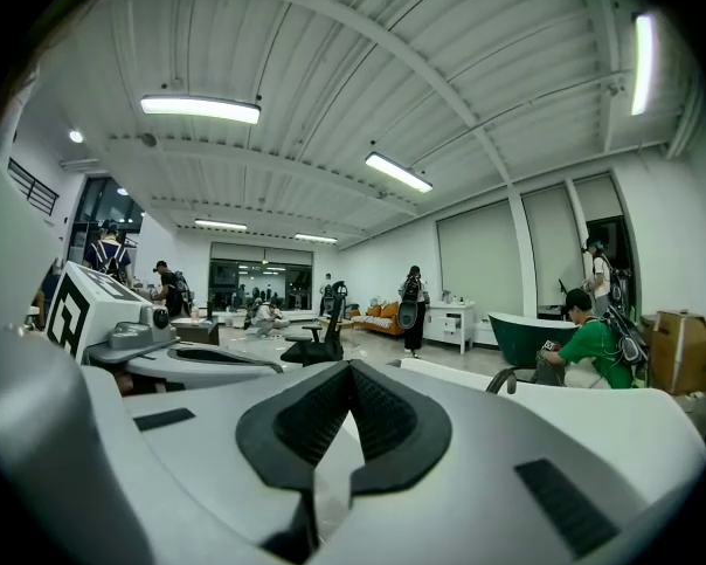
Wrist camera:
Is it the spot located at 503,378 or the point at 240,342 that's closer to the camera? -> I'd say the spot located at 503,378.
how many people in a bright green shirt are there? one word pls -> One
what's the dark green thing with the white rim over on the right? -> a bathtub
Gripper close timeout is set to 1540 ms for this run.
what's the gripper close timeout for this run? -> 1540 ms
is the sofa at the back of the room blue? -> No, the sofa at the back is orange.
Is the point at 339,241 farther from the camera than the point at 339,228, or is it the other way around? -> The point at 339,241 is the farther one.
